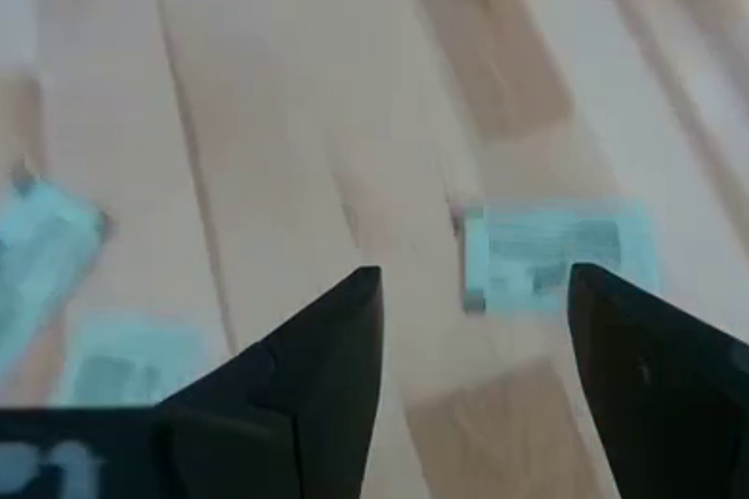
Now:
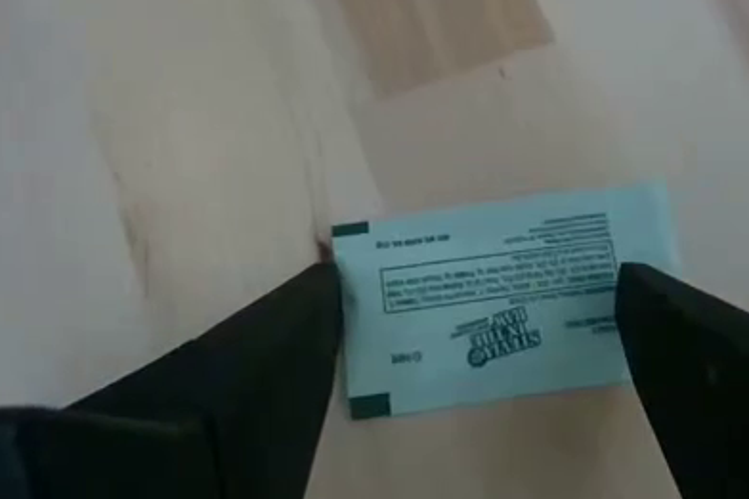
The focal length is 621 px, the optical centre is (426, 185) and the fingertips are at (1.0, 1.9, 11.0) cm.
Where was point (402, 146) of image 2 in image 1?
[497, 171]
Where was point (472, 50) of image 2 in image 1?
[533, 121]
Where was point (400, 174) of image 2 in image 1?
[497, 186]
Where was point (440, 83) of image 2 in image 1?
[516, 138]
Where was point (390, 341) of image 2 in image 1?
[490, 270]
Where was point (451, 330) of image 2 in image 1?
[525, 270]
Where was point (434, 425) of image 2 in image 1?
[511, 321]
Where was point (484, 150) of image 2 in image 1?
[542, 177]
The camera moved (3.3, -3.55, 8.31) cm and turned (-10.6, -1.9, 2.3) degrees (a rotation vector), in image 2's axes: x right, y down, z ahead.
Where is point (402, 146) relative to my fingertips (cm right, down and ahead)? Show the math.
Match in image 1: (497, 171)
Lens distortion: small
Without the rotation = (497, 171) rotated by (10.6, 1.9, -2.3) degrees = (517, 51)
Disparity in x = 517 - 402 = 115 px
Pixels from centre = 517 - 426 = 91 px
Depth = (focal length × move right - pixels from centre × move ahead) / disparity = (621 × 3.3 - 91 × 8.31) / 115 = (2049.3 - 756.21) / 115 = 1293.09 / 115 = 11.2 cm
Right of the camera = (x - centre x) × depth / focal length = (402 - 426) × 11.2 / 621 = -0.4 cm
Down from the camera = (y - centre y) × depth / focal length = (146 - 185) × 11.2 / 621 = -0.7 cm
From the fingertips = (right, down, depth) - fingertips = (-0.4, -0.7, 11.2) - (1.0, 1.9, 11.0) = (-1.4, -2.6, 0.2) cm
Between the fingers? no
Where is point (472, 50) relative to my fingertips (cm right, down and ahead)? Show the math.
Match in image 1: (533, 121)
Lens distortion: small
Without the rotation = (533, 121) rotated by (10.6, 1.9, -2.3) degrees = (554, -5)
Disparity in x = 554 - 472 = 82 px
Pixels from centre = 554 - 426 = 128 px
Depth = (focal length × move right - pixels from centre × move ahead) / disparity = (621 × 3.3 - 128 × 8.31) / 82 = (2049.3 - 1063.68) / 82 = 985.62 / 82 = 12.0 cm
Right of the camera = (x - centre x) × depth / focal length = (472 - 426) × 12.0 / 621 = 0.9 cm
Down from the camera = (y - centre y) × depth / focal length = (50 - 185) × 12.0 / 621 = -2.6 cm
From the fingertips = (right, down, depth) - fingertips = (0.9, -2.6, 12.0) - (1.0, 1.9, 11.0) = (-0.1, -4.5, 1.0) cm
Between the fingers? no
